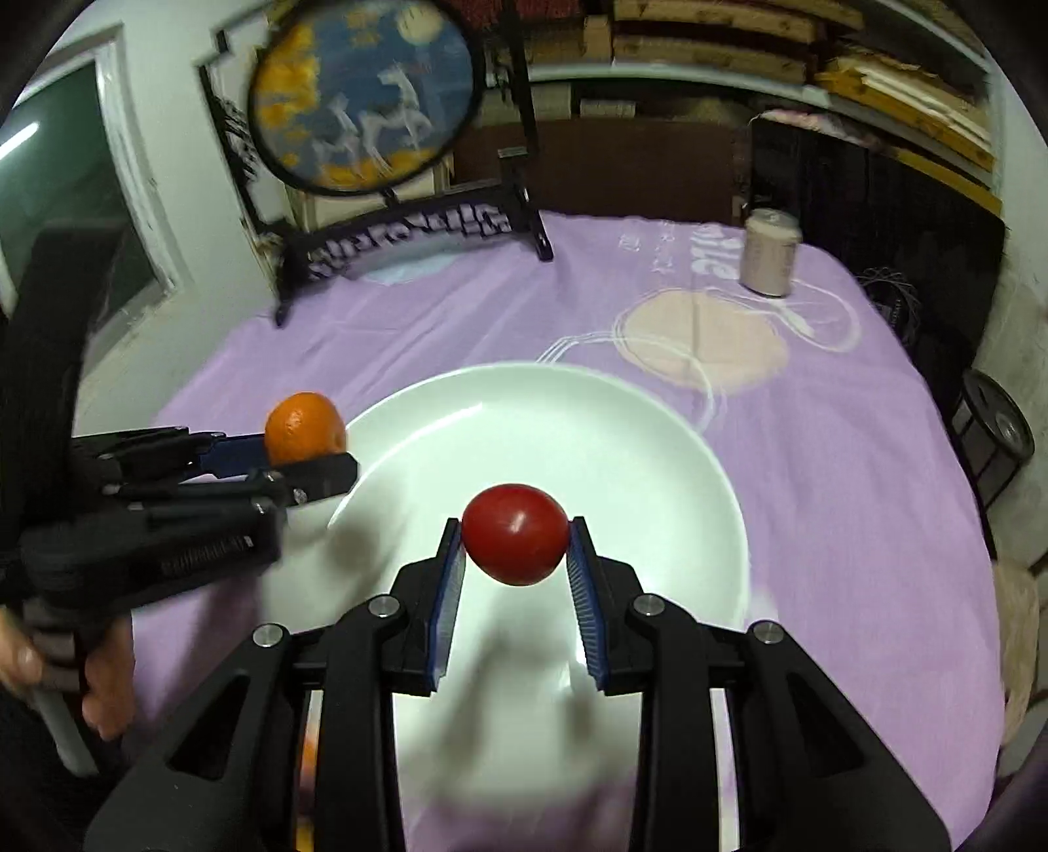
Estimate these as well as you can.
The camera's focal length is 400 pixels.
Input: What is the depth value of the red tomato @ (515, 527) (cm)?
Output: 10.6 cm
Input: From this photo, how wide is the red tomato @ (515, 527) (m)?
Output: 0.030 m
